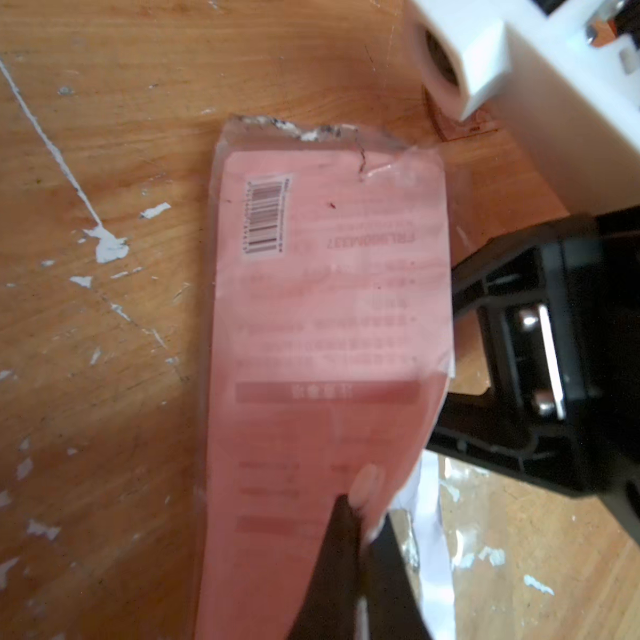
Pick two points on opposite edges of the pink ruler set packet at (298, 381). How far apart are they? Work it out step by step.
True span ≈ 8.1 cm
Edges: (207, 378), (447, 386)
Span in pixels = √((447 − 207)² + (386 − 378)²) = 240 px
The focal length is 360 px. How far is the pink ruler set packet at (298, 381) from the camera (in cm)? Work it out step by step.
Distance from the camera = focal length × true span / span in pixels = 360 × 8.1 / 240 = 12.2 cm
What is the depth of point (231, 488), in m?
0.115
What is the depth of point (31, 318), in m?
0.111
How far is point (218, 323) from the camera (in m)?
0.128
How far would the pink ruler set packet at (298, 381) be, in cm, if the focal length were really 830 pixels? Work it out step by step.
Distance from the camera = focal length × true span / span in pixels = 830 × 8.1 / 240 = 28.0 cm
